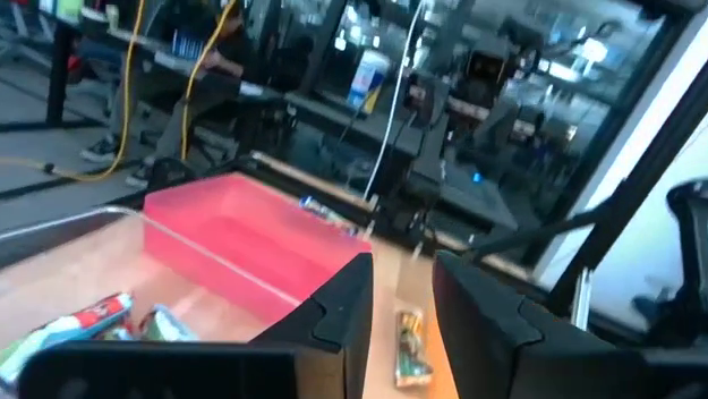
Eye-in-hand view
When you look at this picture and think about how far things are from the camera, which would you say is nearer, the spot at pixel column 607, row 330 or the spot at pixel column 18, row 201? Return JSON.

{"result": "spot at pixel column 607, row 330"}

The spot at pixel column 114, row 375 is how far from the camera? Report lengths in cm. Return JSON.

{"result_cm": 3.5}

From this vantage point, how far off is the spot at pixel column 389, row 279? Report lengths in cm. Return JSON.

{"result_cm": 60.9}

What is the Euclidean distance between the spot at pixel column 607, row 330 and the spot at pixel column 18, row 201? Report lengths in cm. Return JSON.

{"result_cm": 188.0}

